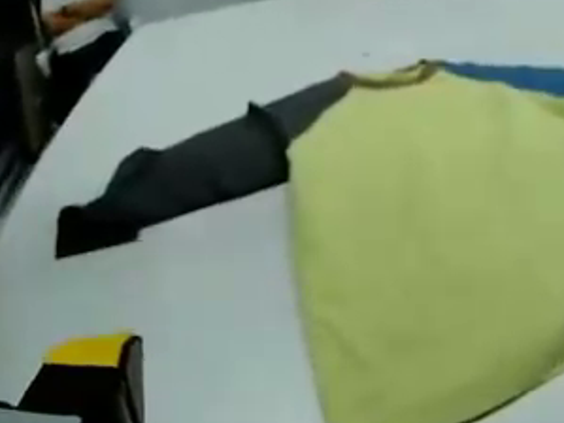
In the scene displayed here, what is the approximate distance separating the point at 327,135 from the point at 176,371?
0.860 ft

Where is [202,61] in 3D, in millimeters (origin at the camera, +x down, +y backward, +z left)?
(-252, -654, 145)

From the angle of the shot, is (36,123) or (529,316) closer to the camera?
(529,316)

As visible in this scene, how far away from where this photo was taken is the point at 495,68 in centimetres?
45.3

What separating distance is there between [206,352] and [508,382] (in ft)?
0.575

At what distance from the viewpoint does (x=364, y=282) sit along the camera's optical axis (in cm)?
25.4

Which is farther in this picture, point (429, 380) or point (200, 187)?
point (200, 187)

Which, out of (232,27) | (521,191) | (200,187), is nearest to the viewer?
(521,191)

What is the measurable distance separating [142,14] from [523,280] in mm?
2582

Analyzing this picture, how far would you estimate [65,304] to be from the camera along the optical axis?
0.925ft

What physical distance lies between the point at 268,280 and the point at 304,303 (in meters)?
0.034

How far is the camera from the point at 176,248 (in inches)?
12.37

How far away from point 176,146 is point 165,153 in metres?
0.018

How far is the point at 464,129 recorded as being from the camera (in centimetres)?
36.2

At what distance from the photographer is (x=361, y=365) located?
0.211 metres

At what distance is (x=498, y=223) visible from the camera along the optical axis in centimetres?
26.3

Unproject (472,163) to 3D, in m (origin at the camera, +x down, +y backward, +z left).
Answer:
(-0.039, -0.319, -0.165)

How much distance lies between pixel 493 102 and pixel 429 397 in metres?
0.341

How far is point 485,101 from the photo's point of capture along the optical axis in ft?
1.296

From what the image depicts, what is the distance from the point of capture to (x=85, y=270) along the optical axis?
1.012ft

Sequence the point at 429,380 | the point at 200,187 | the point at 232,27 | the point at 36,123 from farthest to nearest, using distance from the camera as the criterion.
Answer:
the point at 36,123 → the point at 232,27 → the point at 200,187 → the point at 429,380

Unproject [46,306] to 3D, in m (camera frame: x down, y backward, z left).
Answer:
(0.084, -0.282, 0.196)
